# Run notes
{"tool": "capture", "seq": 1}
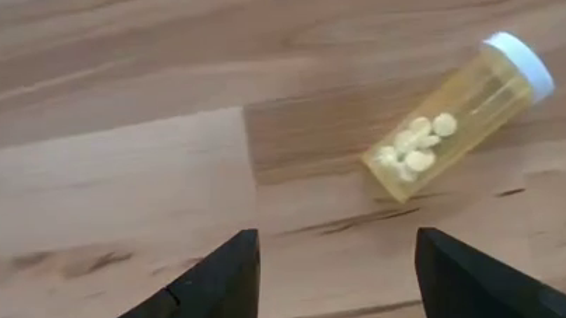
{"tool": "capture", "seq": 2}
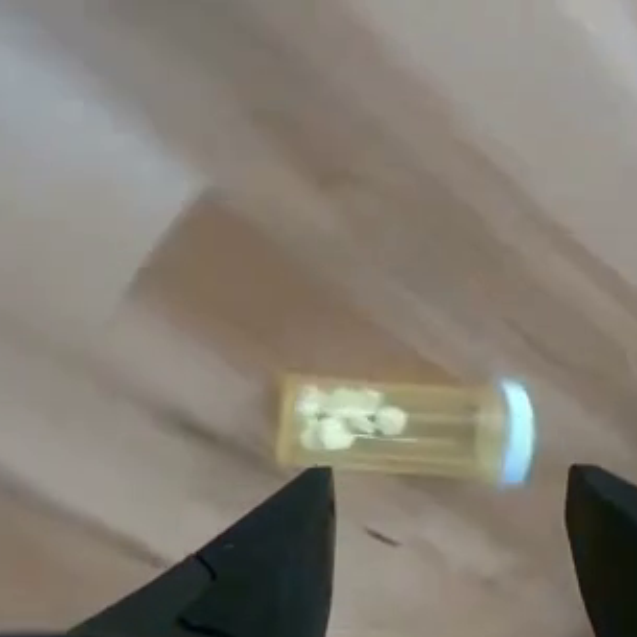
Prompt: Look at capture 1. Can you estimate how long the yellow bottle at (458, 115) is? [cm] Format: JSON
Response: {"estimate_cm": 6.8}

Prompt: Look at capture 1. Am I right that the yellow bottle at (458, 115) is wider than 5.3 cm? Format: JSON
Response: {"estimate": false}

